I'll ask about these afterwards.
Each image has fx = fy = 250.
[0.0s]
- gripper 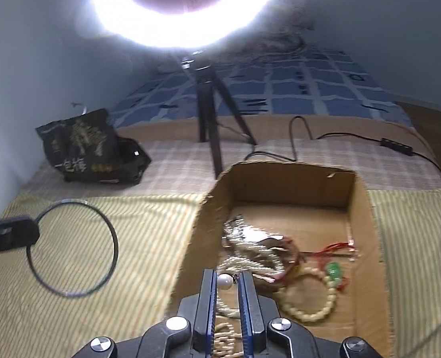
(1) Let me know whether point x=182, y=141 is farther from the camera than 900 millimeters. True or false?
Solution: False.
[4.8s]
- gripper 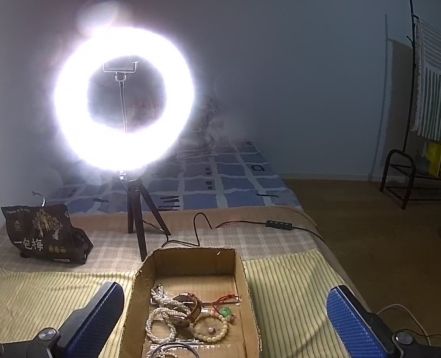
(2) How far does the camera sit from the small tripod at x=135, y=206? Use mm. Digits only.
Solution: 509
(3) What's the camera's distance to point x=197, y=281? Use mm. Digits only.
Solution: 430
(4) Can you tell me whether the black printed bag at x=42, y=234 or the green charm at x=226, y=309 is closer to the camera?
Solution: green charm
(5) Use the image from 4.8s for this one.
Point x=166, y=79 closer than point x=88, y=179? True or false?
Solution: True.
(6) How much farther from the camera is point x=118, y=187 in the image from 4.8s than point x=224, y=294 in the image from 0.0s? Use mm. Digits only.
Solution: 682
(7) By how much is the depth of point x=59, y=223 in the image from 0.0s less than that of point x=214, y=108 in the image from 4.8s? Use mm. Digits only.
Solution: 863
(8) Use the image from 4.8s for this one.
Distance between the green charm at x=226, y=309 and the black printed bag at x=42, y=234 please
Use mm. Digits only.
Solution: 446
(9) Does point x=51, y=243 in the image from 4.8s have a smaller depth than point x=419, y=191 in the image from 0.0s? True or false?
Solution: False.
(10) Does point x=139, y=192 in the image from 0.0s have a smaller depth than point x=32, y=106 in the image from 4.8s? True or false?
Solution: True.
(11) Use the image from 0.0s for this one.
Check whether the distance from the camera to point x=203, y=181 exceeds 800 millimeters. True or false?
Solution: False.
